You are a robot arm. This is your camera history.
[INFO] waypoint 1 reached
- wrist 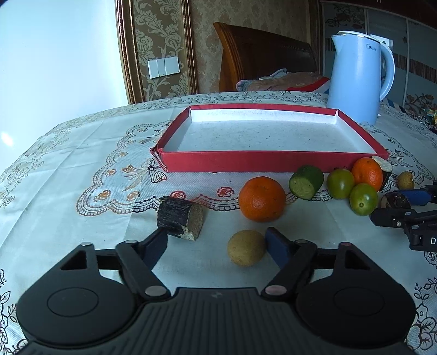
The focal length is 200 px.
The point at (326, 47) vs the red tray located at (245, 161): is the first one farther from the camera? yep
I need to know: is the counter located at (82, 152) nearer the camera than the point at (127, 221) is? nope
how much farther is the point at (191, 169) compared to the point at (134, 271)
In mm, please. 181 millimetres
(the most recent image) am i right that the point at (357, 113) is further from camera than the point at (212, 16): nope
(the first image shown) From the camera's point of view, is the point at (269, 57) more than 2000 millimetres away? nope
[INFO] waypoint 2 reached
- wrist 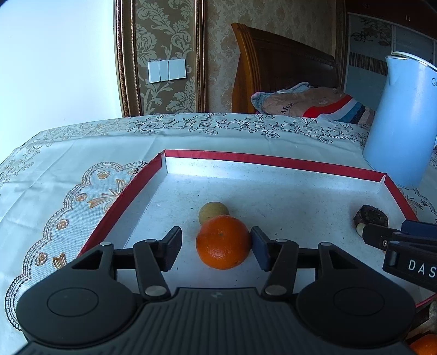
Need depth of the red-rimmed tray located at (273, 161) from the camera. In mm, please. 243 millimetres
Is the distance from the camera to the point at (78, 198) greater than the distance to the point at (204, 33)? nope
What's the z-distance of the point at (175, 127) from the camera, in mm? 417 millimetres
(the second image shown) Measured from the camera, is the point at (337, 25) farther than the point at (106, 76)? yep
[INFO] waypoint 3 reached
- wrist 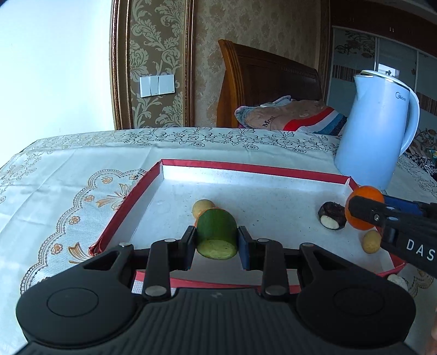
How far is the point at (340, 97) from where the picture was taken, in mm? 2830 millimetres
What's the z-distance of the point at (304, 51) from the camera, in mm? 1792 millimetres
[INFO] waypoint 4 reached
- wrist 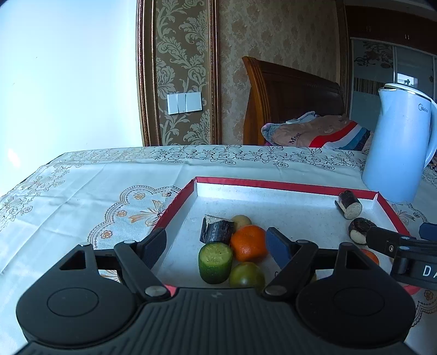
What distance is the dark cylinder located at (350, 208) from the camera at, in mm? 249 millimetres
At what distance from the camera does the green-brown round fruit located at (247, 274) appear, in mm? 163 millimetres
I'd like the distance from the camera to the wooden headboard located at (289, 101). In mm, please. 1274 millimetres
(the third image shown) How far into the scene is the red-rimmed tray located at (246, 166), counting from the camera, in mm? 306 millimetres
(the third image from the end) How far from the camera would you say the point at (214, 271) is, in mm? 157 millimetres
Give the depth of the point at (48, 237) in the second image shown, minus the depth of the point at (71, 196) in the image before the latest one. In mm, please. -100 millimetres
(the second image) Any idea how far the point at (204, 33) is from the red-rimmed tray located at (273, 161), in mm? 870 millimetres
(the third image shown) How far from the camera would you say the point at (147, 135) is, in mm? 508 millimetres
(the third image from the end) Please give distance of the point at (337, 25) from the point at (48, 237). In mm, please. 3045 millimetres
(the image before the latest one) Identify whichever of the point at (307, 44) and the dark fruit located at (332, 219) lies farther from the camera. the point at (307, 44)
